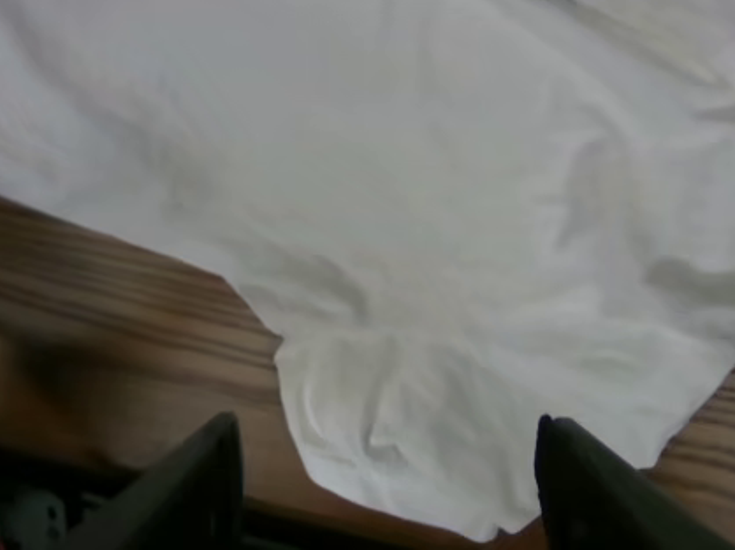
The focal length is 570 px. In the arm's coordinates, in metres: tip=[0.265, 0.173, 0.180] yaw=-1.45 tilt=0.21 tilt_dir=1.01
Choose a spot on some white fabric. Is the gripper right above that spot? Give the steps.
White fabric: at (507, 187)
Going straight down, the gripper lands at: (471, 191)
Offset right in the picture: about 0.017 m
Offset up in the picture: about 0.003 m
Picture right, in the arm's axes = (cos(yaw), sin(yaw)) = (cos(-1.45), sin(-1.45)) = (0.121, -0.993)
Picture up, in the arm's axes = (-sin(yaw), cos(yaw)) = (0.993, 0.121)
Move = offset right * picture right + offset up * picture up = 0.017 * (0.121, -0.993) + 0.003 * (0.993, 0.121) = (0.005, -0.017) m
Goal = tip + move = (0.265, 0.173) + (0.005, -0.017) = (0.270, 0.156) m
Distance to move = sqrt(0.005^2 + (-0.017)^2) = 0.018 m
Lined up (within 0.02 m)? 0.018 < 0.02, so yes
